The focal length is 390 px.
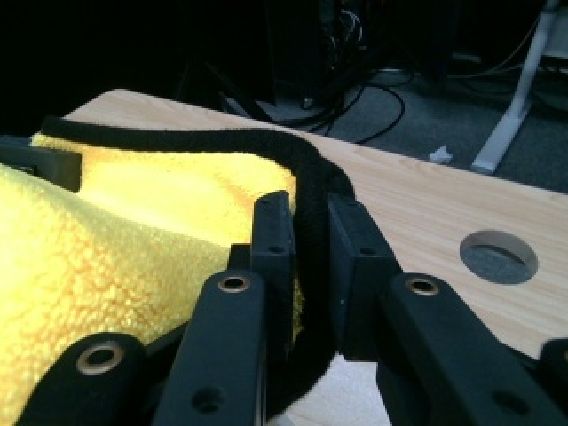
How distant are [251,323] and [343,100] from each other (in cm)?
170.9

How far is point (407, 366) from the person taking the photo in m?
0.063

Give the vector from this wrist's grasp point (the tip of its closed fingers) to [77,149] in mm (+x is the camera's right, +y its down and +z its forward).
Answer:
(-107, -37, 73)

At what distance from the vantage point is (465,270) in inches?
10.69

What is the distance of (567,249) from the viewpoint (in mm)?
273

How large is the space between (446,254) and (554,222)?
0.287 feet

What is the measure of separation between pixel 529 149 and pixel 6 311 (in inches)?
59.88

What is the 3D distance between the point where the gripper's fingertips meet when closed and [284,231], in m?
0.030

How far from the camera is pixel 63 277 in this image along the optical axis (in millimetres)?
76

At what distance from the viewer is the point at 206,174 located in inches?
6.05

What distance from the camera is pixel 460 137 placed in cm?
138.8

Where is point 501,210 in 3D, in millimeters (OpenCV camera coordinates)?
(171, -2, 306)

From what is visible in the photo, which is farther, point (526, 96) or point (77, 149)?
point (526, 96)

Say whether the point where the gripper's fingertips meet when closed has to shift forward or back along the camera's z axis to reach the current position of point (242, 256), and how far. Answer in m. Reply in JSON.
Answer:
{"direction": "back", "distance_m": 0.028}

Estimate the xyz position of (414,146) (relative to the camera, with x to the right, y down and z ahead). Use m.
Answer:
(0.466, -0.238, 1.390)

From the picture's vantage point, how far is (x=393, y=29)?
1.690 metres

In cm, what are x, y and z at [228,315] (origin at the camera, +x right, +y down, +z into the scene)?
(-0.9, 1.6, 6.0)

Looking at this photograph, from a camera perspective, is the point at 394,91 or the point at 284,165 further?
the point at 394,91

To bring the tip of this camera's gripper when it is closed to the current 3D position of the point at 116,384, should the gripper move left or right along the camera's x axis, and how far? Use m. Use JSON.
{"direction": "left", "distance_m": 0.028}

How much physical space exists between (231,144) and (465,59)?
6.248ft

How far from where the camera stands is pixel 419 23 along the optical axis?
1438mm

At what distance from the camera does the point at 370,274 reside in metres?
0.076

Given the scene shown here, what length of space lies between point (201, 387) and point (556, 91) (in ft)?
6.186

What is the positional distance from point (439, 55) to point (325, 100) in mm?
450

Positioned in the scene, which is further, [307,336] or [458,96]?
[458,96]

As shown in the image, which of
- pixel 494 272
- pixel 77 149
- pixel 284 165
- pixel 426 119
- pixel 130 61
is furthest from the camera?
pixel 426 119

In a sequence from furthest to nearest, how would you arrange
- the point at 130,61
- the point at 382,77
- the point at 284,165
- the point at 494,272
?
the point at 382,77
the point at 130,61
the point at 494,272
the point at 284,165
